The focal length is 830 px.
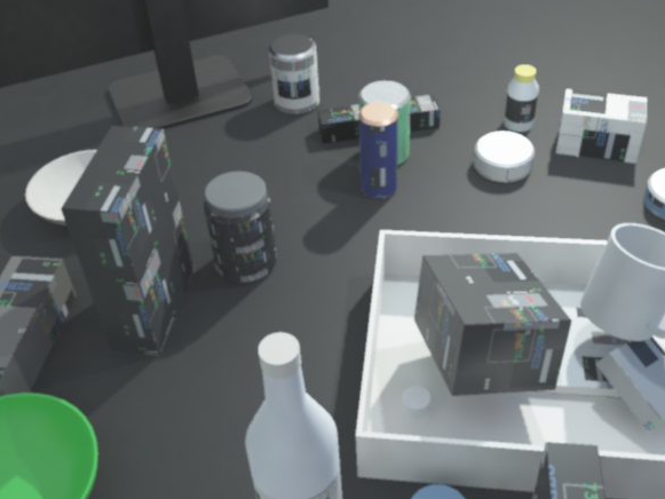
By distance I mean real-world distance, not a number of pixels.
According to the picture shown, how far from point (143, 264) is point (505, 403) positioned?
43.0cm

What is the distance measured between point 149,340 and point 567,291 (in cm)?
51.7

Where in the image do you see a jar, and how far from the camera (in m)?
(240,226), 1.004 m

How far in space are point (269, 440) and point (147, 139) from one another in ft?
1.38

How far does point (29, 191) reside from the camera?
3.843ft

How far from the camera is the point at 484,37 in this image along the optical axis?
150.2 cm

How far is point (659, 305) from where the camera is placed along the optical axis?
0.87 meters

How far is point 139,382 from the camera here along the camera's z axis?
968 mm

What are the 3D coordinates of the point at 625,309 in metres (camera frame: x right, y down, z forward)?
(0.309, 0.063, 0.874)

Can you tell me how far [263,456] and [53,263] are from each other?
1.600 feet

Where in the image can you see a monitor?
[131, 20]

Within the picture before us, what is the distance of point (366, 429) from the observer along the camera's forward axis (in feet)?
2.91

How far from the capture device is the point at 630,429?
88.9 centimetres

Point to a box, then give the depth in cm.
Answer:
[602, 126], 119.2 cm

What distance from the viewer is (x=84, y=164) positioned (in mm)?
1236

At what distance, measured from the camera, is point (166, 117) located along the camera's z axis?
1.34 meters

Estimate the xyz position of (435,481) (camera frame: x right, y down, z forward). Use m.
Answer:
(0.106, 0.238, 0.853)
